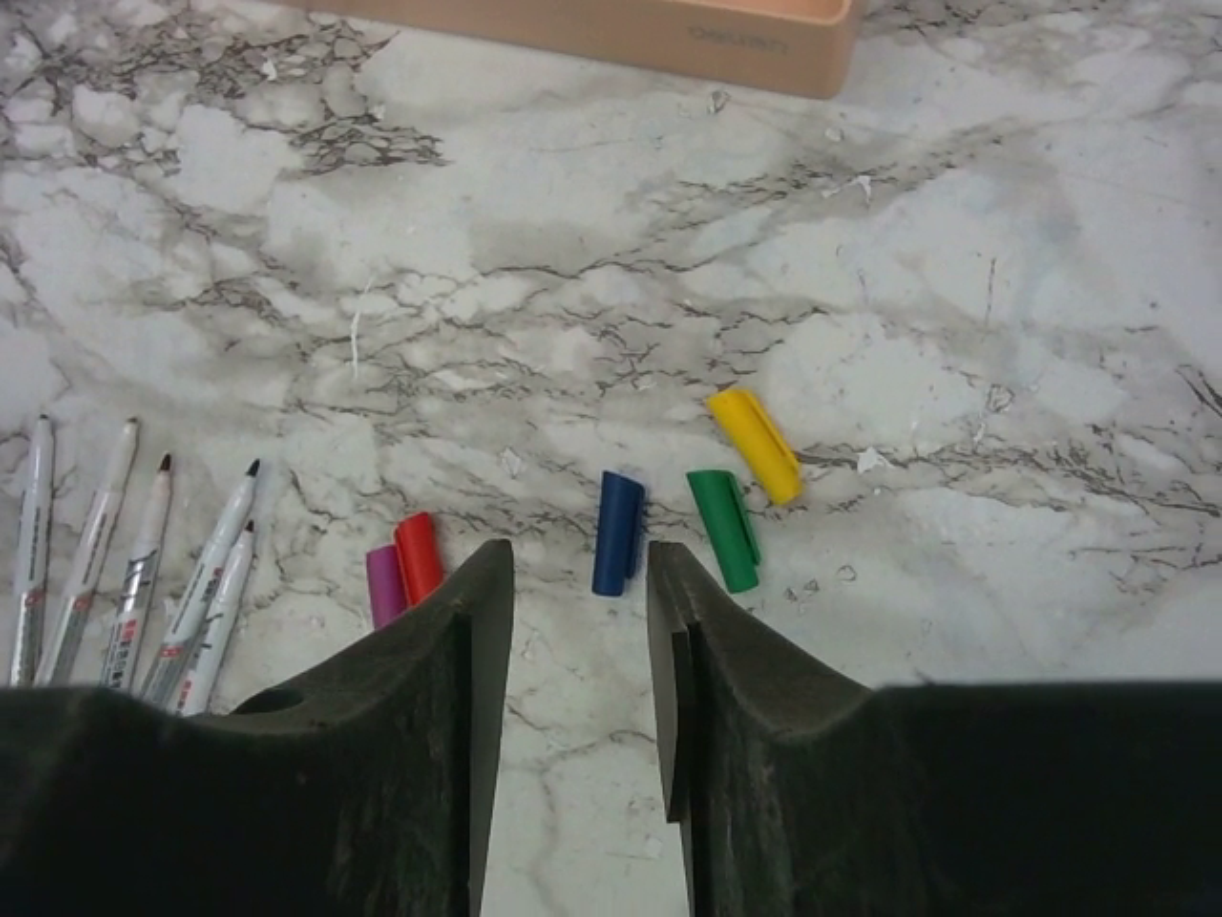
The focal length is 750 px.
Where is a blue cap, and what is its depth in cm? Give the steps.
Position in the image: (621, 511)
Endpoints: (614, 594), (624, 478)
Size in the image = sqrt((624 - 614)^2 + (594 - 478)^2) = 116 px
Physical size ≈ 3.9 cm
Depth = focal length * physical size / size in the image = 750 * 3.9 / 116 = 25.2 cm
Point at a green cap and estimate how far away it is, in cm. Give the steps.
Position in the image: (715, 488)
Endpoints: (709, 470), (750, 587)
Size in the image = sqrt((750 - 709)^2 + (587 - 470)^2) = 124 px
Physical size ≈ 4.0 cm
Depth = focal length * physical size / size in the image = 750 * 4.0 / 124 = 24.2 cm
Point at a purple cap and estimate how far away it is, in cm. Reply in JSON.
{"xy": [379, 587], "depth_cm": 27.1}
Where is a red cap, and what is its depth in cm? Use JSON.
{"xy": [413, 533], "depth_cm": 26.8}
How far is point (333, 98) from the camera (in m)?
0.294
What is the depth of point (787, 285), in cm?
24.9
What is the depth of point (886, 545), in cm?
23.9
